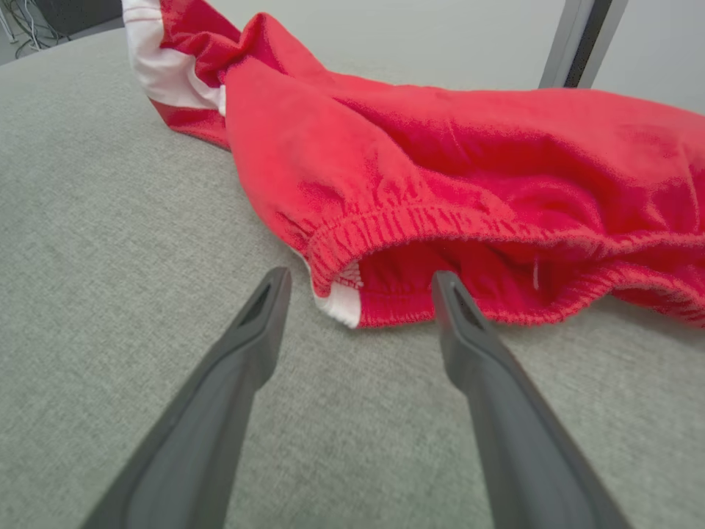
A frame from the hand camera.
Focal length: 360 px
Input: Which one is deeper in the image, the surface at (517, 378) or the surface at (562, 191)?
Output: the surface at (562, 191)
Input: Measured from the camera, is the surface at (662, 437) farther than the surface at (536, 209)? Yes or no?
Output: no
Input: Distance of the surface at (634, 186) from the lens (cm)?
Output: 12.0 centimetres
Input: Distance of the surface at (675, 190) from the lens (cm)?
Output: 12.0 centimetres
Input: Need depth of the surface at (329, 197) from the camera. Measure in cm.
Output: 13.1 centimetres
